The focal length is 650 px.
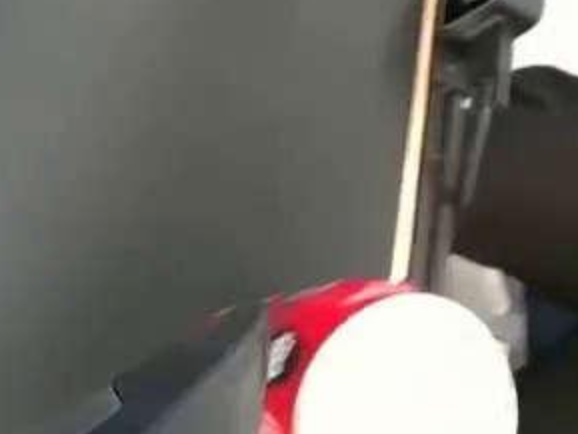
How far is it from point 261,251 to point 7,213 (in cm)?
9.9

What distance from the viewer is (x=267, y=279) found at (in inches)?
11.29

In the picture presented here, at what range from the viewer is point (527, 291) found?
35.5cm

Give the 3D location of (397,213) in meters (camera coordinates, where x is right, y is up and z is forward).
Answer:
(0.054, 0.002, 0.318)

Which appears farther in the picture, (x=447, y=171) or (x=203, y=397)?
(x=447, y=171)

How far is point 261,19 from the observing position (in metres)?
0.310

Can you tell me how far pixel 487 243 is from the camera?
0.345 m

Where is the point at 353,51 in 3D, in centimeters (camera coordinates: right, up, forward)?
(3.3, 8.3, 32.6)

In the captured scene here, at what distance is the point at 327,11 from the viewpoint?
0.325 metres

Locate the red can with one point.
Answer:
(385,421)

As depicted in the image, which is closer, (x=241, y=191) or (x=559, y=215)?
(x=241, y=191)

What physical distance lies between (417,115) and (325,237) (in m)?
0.085

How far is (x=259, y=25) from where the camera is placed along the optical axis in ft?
1.015

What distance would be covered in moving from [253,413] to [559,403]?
0.909 ft

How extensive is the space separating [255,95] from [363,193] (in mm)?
68

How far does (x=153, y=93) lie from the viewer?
0.284 metres

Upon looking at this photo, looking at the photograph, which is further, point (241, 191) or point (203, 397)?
point (241, 191)

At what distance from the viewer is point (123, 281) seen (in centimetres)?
26.5
